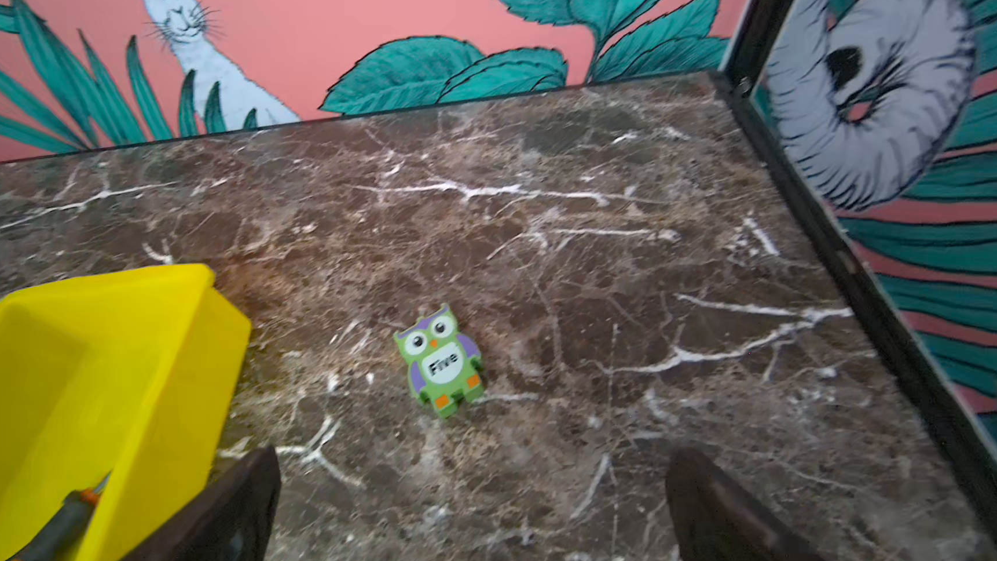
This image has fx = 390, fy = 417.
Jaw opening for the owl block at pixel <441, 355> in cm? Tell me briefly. roughly 5.3 cm
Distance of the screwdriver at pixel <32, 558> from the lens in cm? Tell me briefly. Looks like 24.0 cm.
